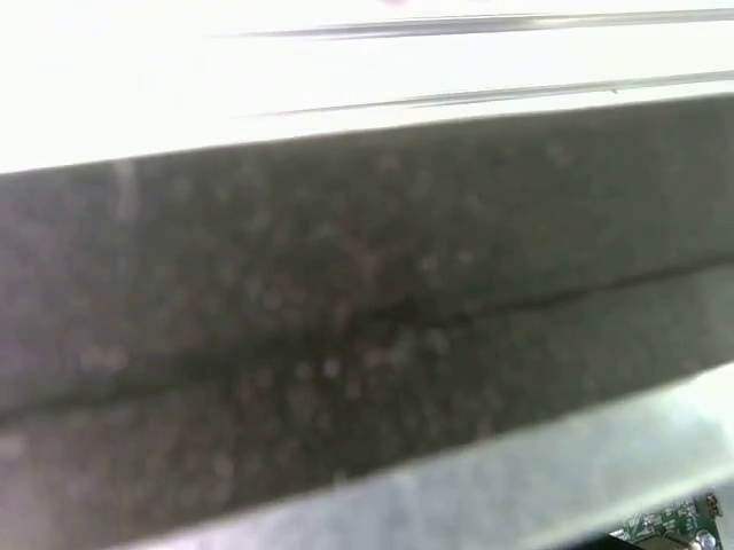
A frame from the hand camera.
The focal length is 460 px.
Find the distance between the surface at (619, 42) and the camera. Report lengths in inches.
9.8
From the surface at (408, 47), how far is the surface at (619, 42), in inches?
4.9
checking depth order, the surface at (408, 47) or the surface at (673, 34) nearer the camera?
surface at (408, 47)
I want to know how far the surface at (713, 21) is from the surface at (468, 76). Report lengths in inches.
6.7
